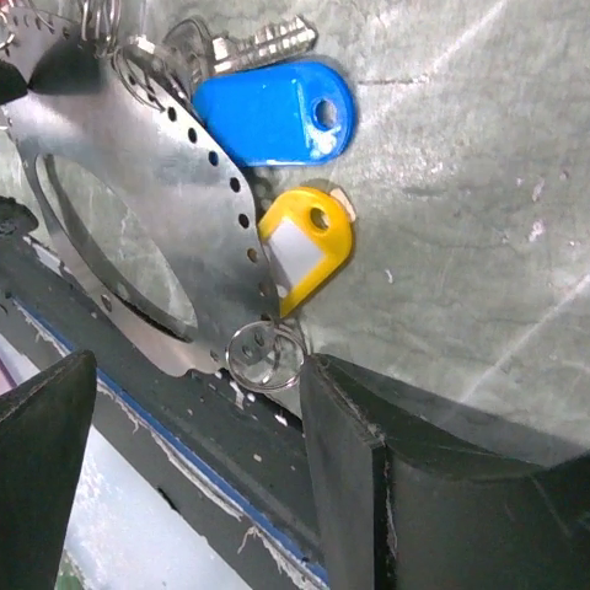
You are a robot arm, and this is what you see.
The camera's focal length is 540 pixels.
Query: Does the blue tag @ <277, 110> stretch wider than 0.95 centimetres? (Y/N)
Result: Y.
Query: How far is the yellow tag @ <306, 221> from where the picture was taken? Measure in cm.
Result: Roughly 12.9 centimetres.
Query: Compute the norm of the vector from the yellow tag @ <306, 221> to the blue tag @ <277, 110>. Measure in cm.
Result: Somewhere around 2.7 centimetres.
